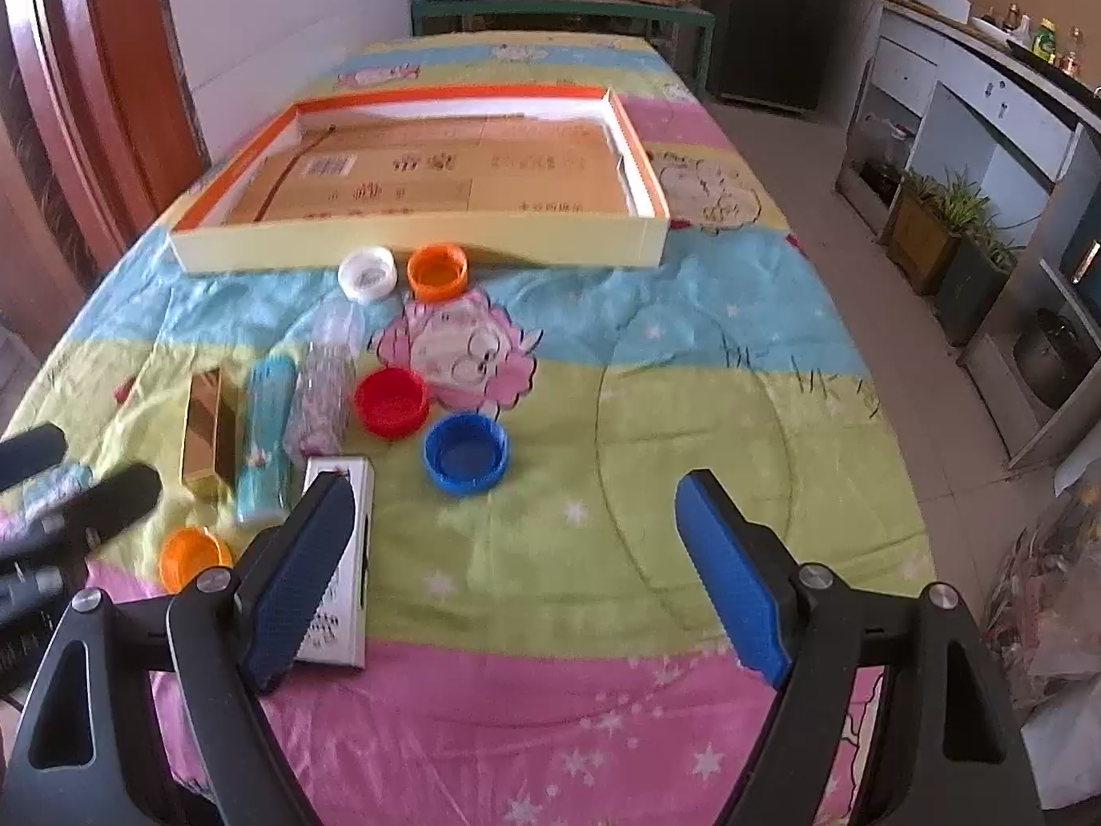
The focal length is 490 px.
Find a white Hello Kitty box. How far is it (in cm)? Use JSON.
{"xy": [512, 173], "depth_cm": 33.0}
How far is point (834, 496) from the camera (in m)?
0.17
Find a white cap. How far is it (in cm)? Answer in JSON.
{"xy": [365, 274], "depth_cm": 25.5}
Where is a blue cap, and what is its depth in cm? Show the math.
Position in the image: (468, 448)
Edge pixels: (423, 453), (508, 453)
Size in the image = 508 - 423 = 85 px
Real size ~ 3.2 cm
Depth = focal length * real size / size in the image = 490 * 3.2 / 85 = 18.4 cm
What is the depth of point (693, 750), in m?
0.11
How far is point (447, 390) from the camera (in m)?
0.21
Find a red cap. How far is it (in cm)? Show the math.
Position in the image: (392, 400)
Edge pixels: (359, 419), (425, 386)
Size in the image = sqrt((425 - 359)**2 + (419 - 386)**2) = 74 px
Real size ~ 3.1 cm
Depth = focal length * real size / size in the image = 490 * 3.1 / 74 = 20.5 cm
